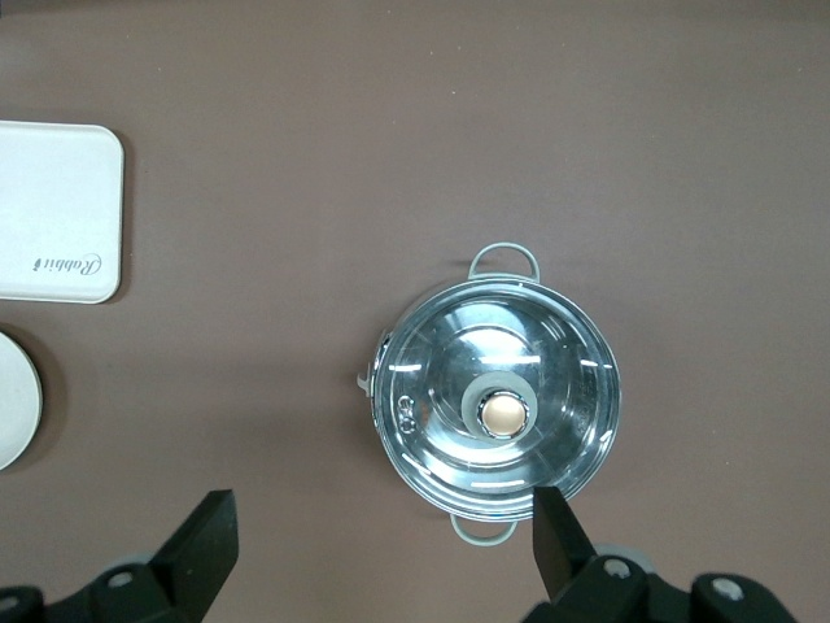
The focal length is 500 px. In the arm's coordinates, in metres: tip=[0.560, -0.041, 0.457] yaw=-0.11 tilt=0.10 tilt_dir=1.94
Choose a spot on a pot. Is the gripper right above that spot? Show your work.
Pot: pixel (490, 383)
Spot straight below the gripper: (422, 358)
Gap right in the image ≈ 0.065 m
Gap up in the image ≈ -0.011 m
Image right, in the arm's axes = (cos(yaw), sin(yaw)) = (cos(-0.11), sin(-0.11)) = (0.994, -0.110)
Image up, in the arm's axes = (-sin(yaw), cos(yaw)) = (0.110, 0.994)
Move = gap right * image right + gap up * image up = 0.065 * (0.994, -0.110) + (-0.011) * (0.110, 0.994) = (0.063, -0.018) m
Target = tip + move = (0.560, -0.041) + (0.063, -0.018) = (0.623, -0.059) m
Length of the move = sqrt(0.063^2 + (-0.018)^2) = 0.066 m
Lined up (within 0.02 m)? 0.066 >= 0.02, so no
